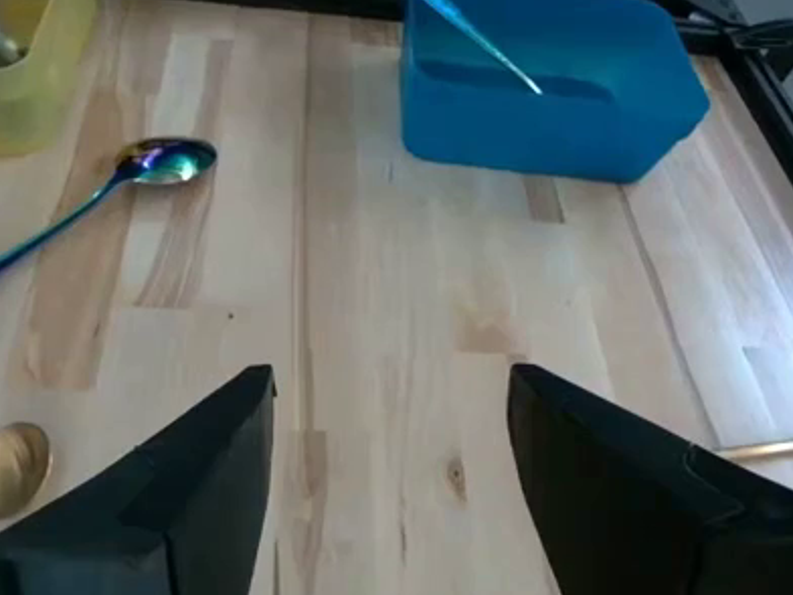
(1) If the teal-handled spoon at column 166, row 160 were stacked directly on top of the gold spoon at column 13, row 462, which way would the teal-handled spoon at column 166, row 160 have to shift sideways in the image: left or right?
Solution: left
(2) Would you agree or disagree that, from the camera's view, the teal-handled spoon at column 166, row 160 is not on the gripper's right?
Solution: agree
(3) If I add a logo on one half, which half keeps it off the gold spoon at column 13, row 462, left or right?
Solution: right
